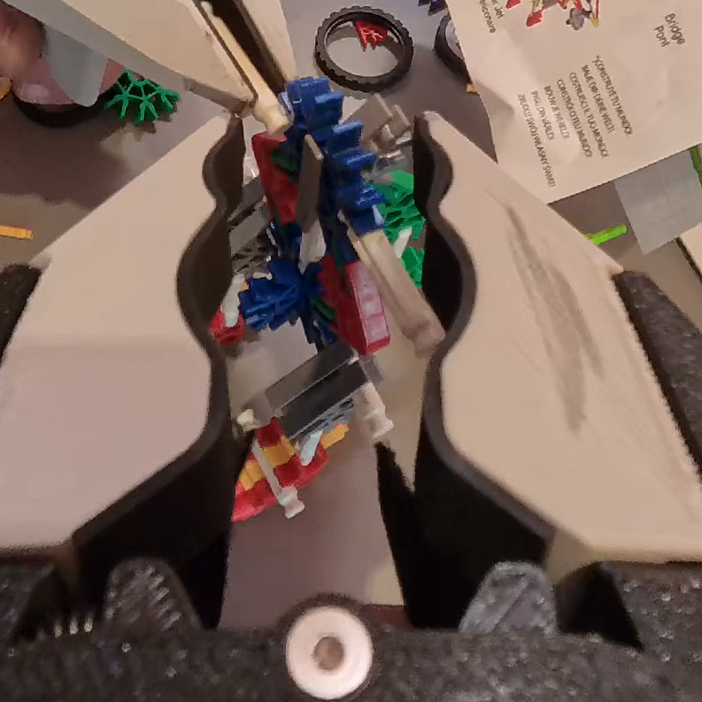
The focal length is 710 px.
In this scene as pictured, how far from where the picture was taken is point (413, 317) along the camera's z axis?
5.32 inches

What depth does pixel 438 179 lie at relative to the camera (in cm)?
11.7

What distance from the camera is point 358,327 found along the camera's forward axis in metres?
0.157

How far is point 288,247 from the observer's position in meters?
0.163

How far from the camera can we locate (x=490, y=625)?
0.063m

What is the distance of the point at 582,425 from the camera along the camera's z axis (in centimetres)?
7.7

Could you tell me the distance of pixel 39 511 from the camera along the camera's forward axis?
6.9 cm
